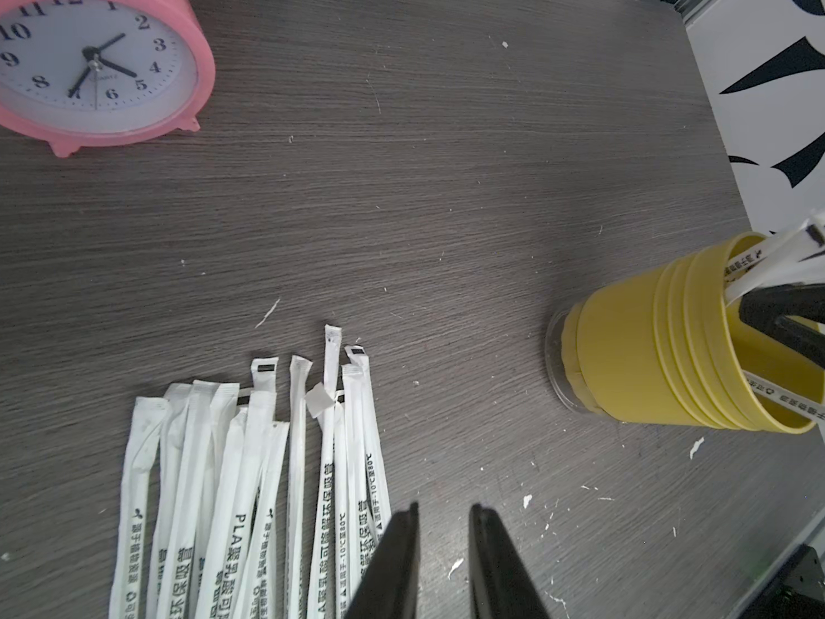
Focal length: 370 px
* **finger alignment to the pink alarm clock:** 17.5cm to the left; 10.7cm up
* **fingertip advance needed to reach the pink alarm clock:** 15.3cm
